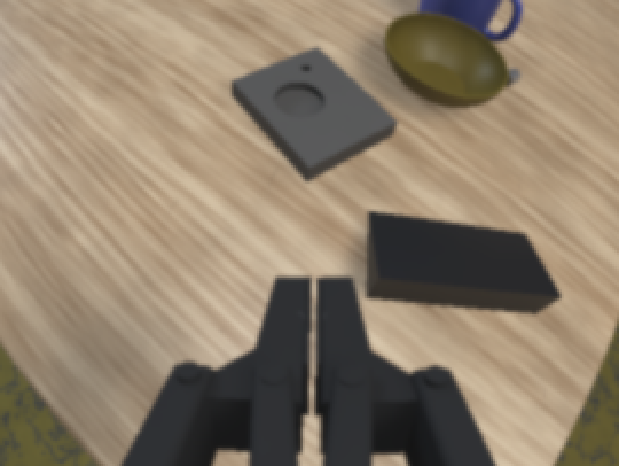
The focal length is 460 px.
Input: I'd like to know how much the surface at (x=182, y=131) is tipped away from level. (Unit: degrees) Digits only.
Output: 0
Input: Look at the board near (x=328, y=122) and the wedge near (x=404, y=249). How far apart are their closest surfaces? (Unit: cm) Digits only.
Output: 4.2
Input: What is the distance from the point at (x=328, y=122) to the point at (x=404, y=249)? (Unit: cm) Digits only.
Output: 11.2
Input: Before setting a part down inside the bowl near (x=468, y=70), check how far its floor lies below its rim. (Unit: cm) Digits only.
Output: 3.7
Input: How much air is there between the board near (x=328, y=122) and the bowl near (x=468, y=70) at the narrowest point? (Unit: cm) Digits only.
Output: 3.0
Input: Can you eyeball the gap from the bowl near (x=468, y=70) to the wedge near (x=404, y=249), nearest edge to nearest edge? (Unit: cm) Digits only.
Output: 9.8
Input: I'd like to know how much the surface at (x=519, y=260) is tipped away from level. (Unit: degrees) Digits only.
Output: 27
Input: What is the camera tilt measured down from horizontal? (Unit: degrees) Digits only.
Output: 61
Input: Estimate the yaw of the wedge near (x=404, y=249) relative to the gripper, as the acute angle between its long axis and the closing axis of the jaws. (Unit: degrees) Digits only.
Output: 3
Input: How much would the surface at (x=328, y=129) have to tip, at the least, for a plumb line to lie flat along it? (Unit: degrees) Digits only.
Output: 90
